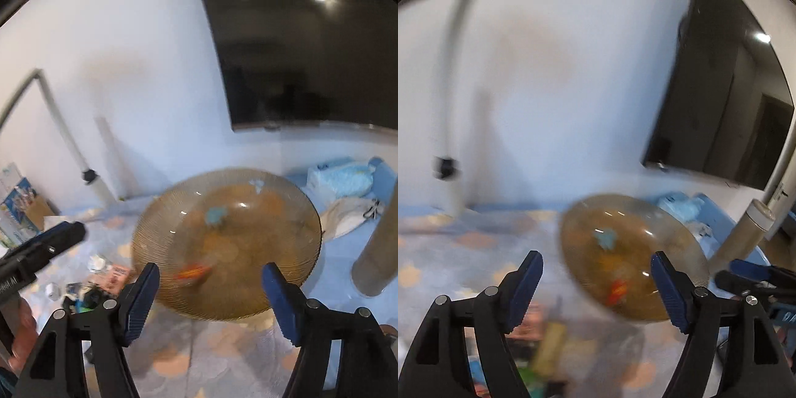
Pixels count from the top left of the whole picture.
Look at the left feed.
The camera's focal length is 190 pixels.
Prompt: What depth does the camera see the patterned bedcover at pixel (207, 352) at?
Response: I'd estimate 183 millimetres.

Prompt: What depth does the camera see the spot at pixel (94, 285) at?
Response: I'd estimate 272 millimetres.

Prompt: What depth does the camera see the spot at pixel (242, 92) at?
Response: I'd estimate 236 millimetres.

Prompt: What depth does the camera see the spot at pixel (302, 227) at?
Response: I'd estimate 262 millimetres.

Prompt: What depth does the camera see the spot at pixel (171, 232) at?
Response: I'd estimate 336 millimetres.

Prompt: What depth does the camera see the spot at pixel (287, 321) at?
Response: I'd estimate 62 millimetres.

